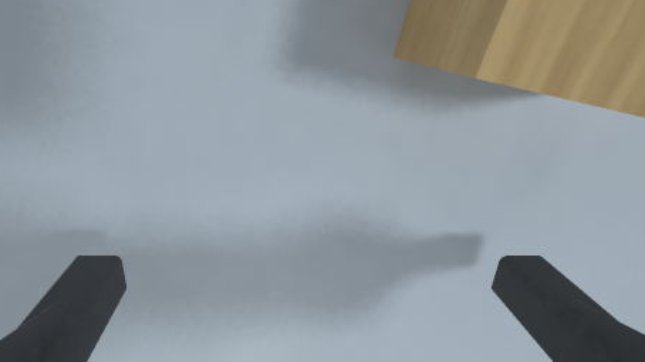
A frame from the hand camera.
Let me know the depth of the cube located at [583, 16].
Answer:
4.5 centimeters or so.
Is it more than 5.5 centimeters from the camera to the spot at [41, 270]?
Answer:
yes
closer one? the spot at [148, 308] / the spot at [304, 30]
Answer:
The closer one is the spot at [304, 30].
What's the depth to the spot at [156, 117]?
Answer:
7.8 centimeters, roughly.
